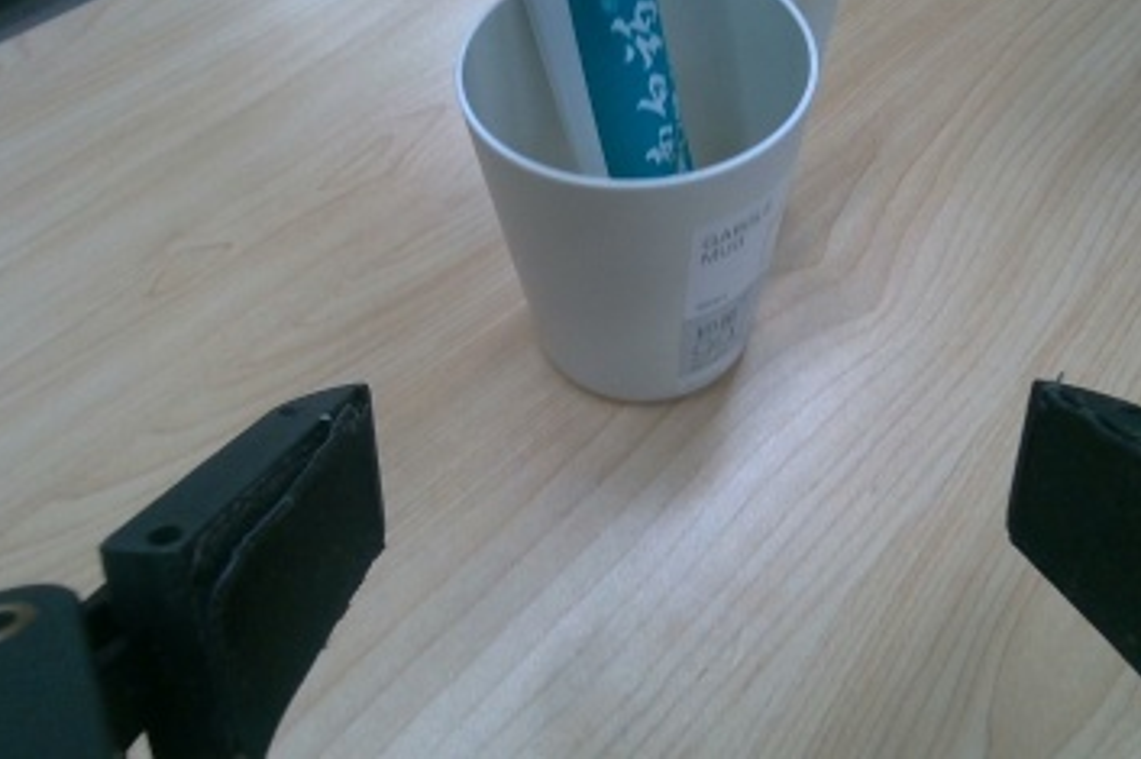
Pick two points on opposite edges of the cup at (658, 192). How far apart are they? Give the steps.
True span: about 6.2 cm
Endpoints: (489, 192), (783, 192)
Apparent span = 783 - 489 = 294 px
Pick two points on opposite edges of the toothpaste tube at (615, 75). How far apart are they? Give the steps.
True span: about 2.7 cm
Endpoints: (553, 89), (667, 64)
Apparent span = sqrt((667 - 553)^2 + (89 - 64)^2) = 117 px
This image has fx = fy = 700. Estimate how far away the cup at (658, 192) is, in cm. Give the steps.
Distance from the camera = focal length * true span / apparent span = 700 * 6.2 / 294 = 14.8 cm
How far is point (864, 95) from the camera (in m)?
0.280
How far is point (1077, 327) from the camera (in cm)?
22.2
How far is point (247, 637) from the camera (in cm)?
6.4
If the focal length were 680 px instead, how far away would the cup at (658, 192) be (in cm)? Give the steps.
Distance from the camera = focal length * true span / apparent span = 680 * 6.2 / 294 = 14.3 cm
